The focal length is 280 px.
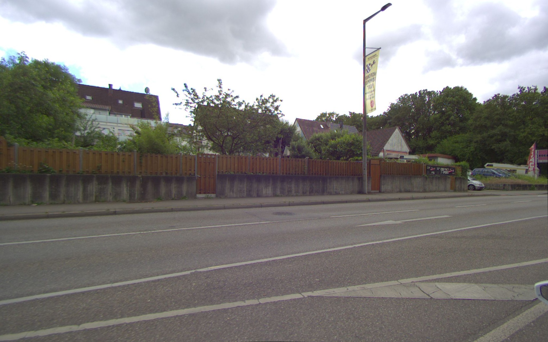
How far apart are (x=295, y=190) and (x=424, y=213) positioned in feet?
23.3

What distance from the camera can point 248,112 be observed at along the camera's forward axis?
17921mm

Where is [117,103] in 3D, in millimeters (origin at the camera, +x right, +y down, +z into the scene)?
(-23287, -9894, 41297)

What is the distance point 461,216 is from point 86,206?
12931mm

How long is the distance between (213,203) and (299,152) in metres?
11.4

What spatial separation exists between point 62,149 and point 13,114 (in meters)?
6.92

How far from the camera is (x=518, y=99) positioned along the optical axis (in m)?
48.0

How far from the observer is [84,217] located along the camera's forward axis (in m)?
8.10

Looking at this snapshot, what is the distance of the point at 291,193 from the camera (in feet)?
52.0

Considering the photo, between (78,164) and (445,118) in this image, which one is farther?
(445,118)

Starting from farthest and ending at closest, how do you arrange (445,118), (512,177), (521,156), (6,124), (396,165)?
(445,118), (521,156), (512,177), (396,165), (6,124)

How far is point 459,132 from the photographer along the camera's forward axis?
56.8m

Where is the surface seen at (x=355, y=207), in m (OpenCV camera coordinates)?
(3.30, 1.36, 11.72)

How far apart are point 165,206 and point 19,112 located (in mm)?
11281

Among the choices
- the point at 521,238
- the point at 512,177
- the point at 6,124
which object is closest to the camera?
the point at 521,238

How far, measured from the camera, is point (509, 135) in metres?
48.2

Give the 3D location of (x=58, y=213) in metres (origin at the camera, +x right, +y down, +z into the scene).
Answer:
(-6.28, 1.12, 8.13)

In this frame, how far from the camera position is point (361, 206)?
39.3ft

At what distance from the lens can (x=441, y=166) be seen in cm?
2418

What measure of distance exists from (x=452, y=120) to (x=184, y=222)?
67787 millimetres

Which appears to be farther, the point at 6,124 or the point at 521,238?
the point at 6,124

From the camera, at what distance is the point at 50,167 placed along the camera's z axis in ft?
34.2
